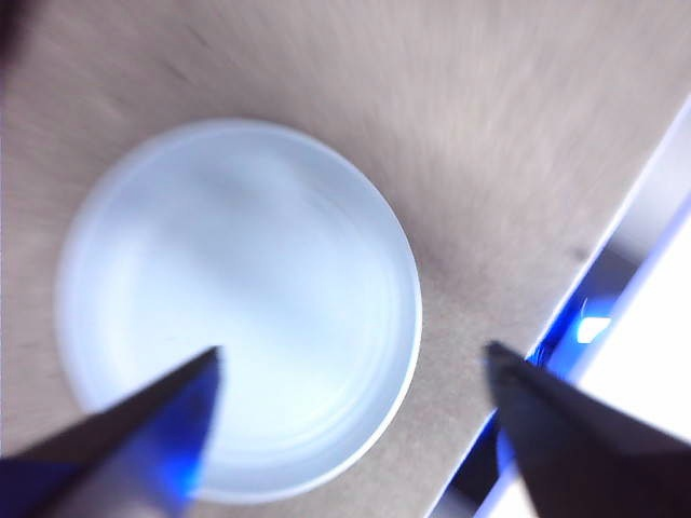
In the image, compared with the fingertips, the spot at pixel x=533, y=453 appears lower.
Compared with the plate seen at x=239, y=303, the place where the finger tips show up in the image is lower.
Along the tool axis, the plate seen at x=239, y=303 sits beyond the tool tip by 14.5 cm.
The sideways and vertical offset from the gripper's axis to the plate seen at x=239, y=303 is 6.6 cm left and 4.9 cm down.
